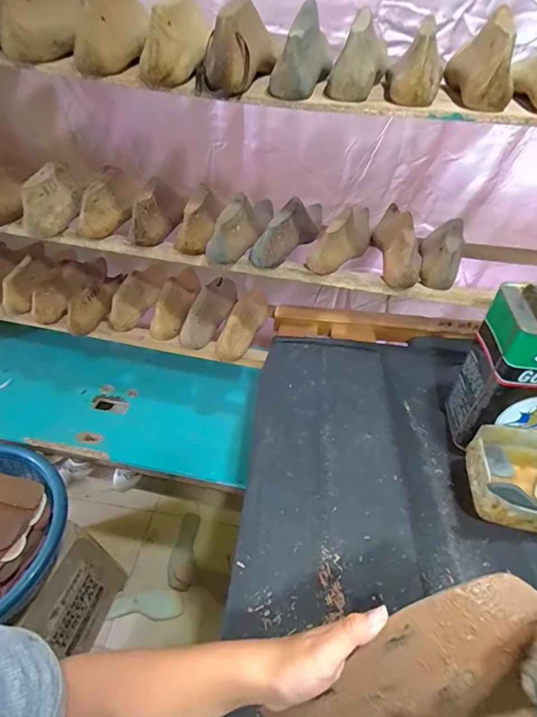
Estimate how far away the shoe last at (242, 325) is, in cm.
79.6
